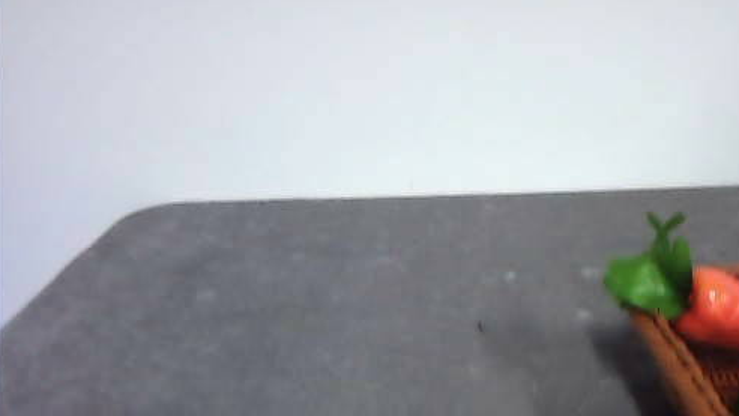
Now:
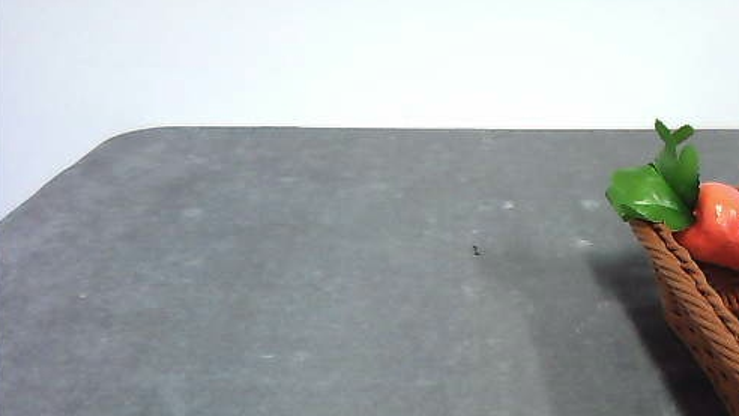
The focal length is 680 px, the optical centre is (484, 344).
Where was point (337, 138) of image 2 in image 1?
[343, 210]
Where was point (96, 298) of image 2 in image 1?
[116, 390]
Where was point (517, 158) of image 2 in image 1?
[518, 225]
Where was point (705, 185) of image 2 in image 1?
[698, 272]
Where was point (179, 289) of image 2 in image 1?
[195, 378]
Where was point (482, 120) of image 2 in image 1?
[483, 187]
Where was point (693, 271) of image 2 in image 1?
[689, 363]
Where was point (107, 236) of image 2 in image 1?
[124, 323]
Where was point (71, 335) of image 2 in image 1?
out of view
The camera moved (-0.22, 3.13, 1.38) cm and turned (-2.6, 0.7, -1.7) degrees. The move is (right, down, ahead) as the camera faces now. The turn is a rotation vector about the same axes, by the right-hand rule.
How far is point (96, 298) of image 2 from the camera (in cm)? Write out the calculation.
Match in image 1: (116, 390)
Lens distortion: small
Corrected for the turn = (116, 390) rotated by (2.6, -0.7, 1.7) degrees = (105, 348)
Shift in y = 348 - 298 = 50 px
Pixels from centre = 348 - 344 = 4 px
Depth = (focal length · move down - pixels from centre · move ahead) / shift = (680 · 3.13 - 4 · 1.38) / 50 = (2128.4 - 5.52) / 50 = 2122.88 / 50 = 42.5 cm
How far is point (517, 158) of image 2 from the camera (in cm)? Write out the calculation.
Match in image 1: (518, 225)
Lens distortion: small
Corrected for the turn = (518, 225) rotated by (2.6, -0.7, 1.7) degrees = (514, 194)
Shift in y = 194 - 158 = 36 px
Pixels from centre = 194 - 344 = -150 px
Depth = (focal length · move down - pixels from centre · move ahead) / shift = (680 · 3.13 - (-150) · 1.38) / 36 = (2128.4 - (-207)) / 36 = 2335.4 / 36 = 64.9 cm
